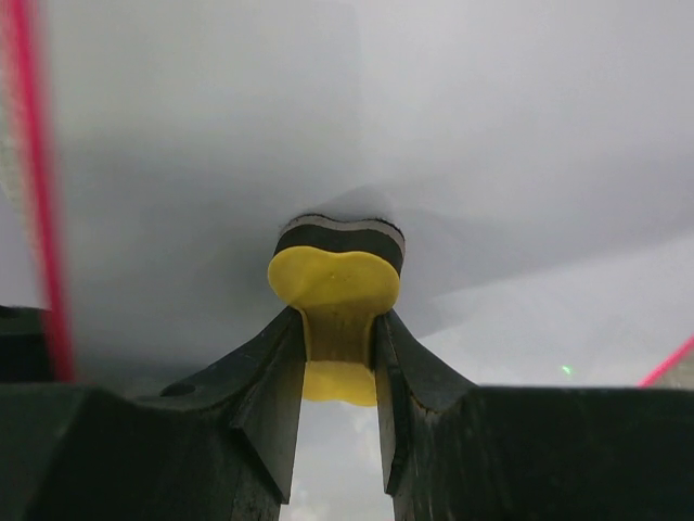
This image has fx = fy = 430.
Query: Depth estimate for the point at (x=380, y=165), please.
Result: approximately 126mm
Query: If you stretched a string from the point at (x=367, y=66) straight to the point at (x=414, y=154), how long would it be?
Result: approximately 29mm
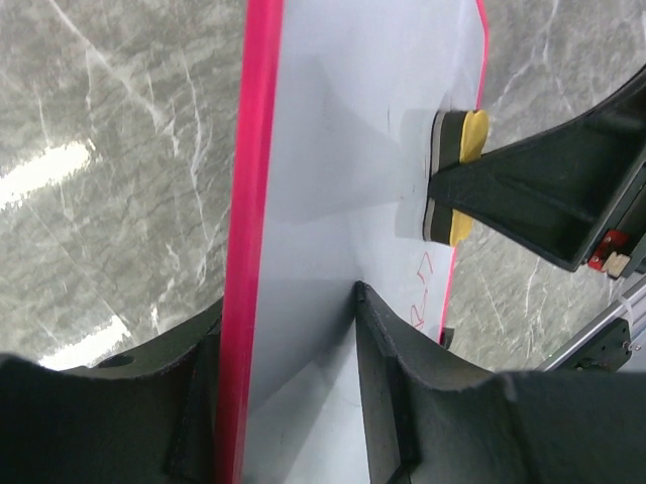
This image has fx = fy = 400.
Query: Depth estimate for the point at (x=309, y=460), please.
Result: approximately 137mm
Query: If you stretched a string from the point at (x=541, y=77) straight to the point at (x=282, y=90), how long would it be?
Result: approximately 363mm
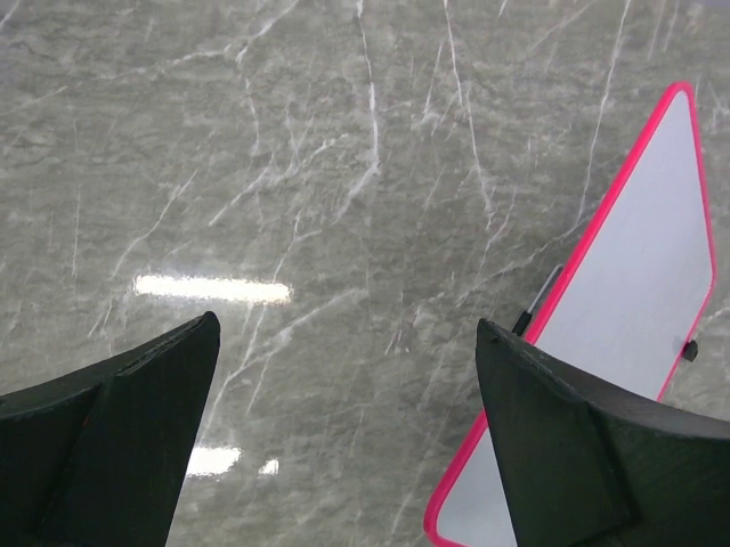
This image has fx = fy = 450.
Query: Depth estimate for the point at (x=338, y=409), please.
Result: approximately 428mm
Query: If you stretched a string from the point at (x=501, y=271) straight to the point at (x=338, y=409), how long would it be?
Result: approximately 219mm
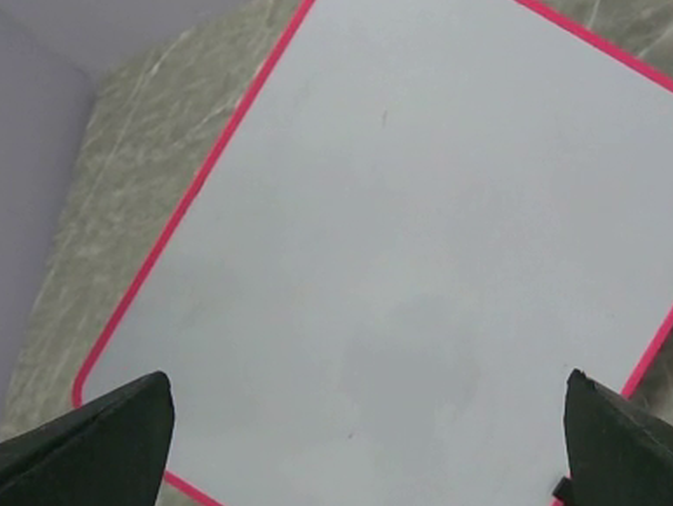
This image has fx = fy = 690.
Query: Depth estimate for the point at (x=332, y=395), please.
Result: approximately 388mm
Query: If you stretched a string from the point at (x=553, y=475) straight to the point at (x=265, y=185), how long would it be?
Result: approximately 234mm
